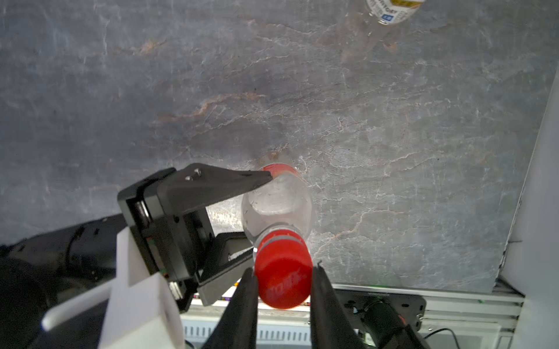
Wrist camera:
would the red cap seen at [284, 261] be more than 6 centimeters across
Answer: no
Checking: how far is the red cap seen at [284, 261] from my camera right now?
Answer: ~8.7 centimeters
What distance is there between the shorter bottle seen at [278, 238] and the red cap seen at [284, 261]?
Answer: ~1.3 centimeters
